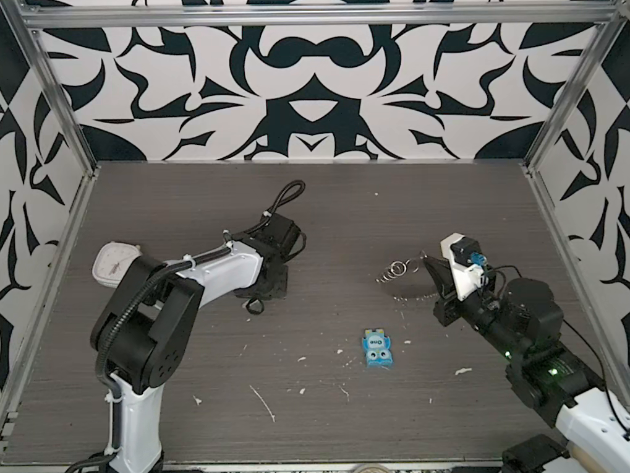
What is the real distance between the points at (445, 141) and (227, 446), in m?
0.889
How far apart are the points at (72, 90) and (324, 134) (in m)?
0.612
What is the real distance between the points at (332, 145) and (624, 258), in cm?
69.0
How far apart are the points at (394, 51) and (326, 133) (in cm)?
26.3
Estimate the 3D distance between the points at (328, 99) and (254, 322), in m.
0.552
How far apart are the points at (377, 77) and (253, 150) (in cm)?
37.3
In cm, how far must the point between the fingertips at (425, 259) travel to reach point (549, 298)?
22.1
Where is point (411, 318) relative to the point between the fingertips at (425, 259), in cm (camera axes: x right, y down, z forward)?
2.2, 13.8, 17.6
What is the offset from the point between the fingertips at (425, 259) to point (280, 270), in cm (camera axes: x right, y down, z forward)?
-24.2, 3.7, 13.5
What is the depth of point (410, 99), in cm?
113.5
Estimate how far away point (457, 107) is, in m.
1.152
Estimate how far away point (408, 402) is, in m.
0.851
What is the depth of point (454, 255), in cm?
65.6
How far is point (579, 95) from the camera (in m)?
1.078
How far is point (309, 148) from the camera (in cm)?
124.8
